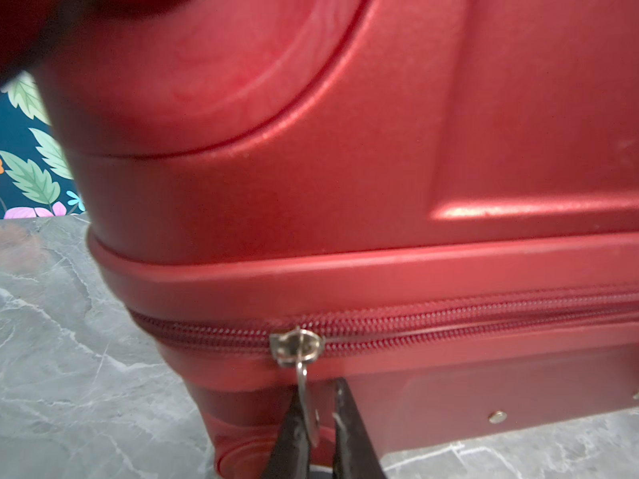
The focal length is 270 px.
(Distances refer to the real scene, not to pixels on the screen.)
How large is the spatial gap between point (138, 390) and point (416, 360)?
195 mm

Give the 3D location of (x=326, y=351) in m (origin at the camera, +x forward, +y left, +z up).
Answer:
(0.084, -0.002, -0.033)

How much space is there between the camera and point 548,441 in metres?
0.168

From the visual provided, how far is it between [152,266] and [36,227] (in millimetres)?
433

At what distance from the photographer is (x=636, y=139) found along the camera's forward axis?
0.218ft

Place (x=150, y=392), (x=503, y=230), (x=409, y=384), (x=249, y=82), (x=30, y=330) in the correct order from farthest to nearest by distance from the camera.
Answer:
(x=30, y=330), (x=150, y=392), (x=409, y=384), (x=503, y=230), (x=249, y=82)

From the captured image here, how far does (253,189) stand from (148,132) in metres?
0.023

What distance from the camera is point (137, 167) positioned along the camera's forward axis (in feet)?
0.194

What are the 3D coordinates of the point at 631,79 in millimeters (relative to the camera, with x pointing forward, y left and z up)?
(60, -72, 34)

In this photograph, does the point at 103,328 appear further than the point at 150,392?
Yes

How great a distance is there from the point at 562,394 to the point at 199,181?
0.213m

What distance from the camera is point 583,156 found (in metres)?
0.067

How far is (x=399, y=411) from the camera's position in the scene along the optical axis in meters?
0.128

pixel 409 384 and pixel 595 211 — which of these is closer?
pixel 595 211

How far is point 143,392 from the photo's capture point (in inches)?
7.33

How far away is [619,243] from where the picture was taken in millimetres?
77

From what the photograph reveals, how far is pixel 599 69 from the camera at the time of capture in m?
0.058

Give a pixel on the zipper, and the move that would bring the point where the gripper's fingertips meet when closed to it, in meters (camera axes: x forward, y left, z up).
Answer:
(494, 314), offset (-0.007, -0.057, 0.028)
